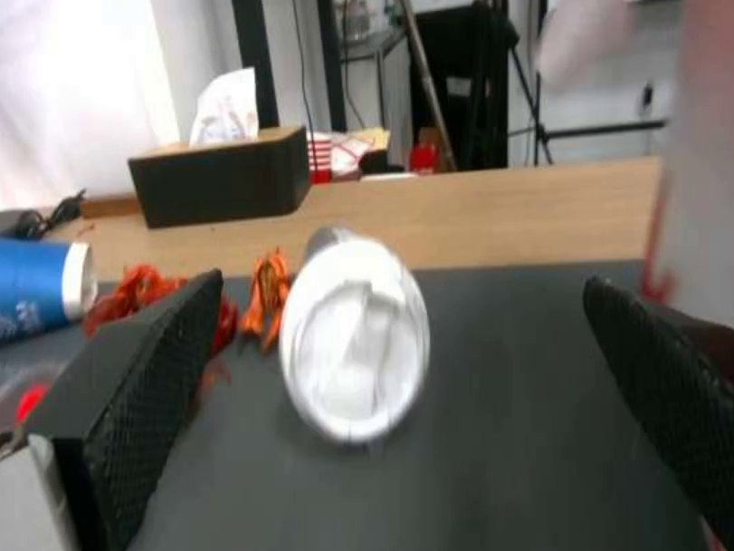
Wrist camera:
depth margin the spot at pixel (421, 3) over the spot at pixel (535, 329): 225.5 centimeters
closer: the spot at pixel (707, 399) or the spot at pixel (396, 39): the spot at pixel (707, 399)
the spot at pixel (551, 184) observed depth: 56.5 centimeters
